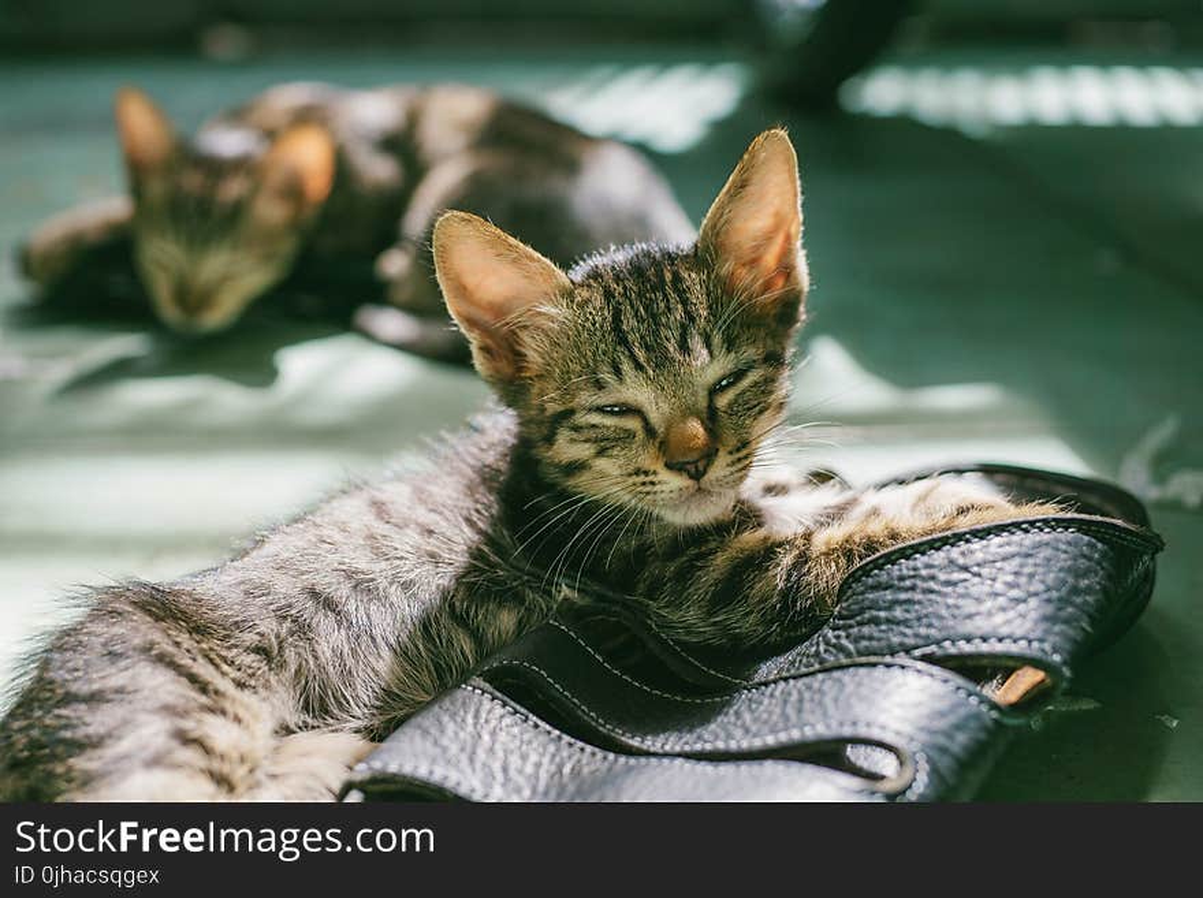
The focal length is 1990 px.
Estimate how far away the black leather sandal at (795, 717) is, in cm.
38.6
